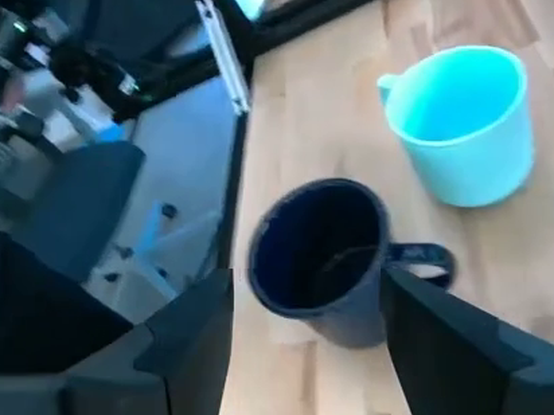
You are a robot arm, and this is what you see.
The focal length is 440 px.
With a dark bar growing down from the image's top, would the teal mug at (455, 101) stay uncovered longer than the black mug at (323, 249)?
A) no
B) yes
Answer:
A
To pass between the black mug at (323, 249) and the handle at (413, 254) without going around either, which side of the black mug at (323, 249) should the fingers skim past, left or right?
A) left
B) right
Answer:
B
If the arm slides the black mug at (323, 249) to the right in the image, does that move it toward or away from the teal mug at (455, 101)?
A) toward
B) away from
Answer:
A
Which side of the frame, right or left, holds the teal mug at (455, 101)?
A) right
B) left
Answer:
A
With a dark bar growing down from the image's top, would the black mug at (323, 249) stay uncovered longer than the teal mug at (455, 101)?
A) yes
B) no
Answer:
A
